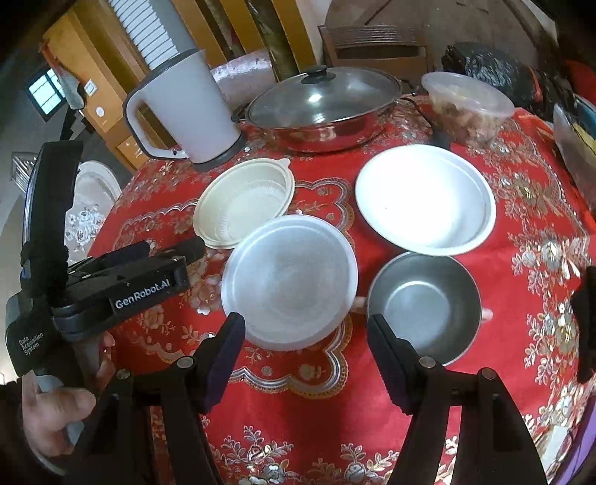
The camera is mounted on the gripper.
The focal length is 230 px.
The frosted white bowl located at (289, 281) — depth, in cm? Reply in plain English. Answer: 25.0 cm, roughly.
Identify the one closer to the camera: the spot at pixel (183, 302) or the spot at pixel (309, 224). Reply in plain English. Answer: The spot at pixel (309, 224) is in front.
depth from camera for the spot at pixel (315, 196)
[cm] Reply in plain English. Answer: About 30.7 cm.
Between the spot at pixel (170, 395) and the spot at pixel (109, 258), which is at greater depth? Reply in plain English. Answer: The spot at pixel (109, 258).
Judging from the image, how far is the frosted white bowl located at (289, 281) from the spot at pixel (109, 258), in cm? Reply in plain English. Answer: Best guess: 19.0 cm.
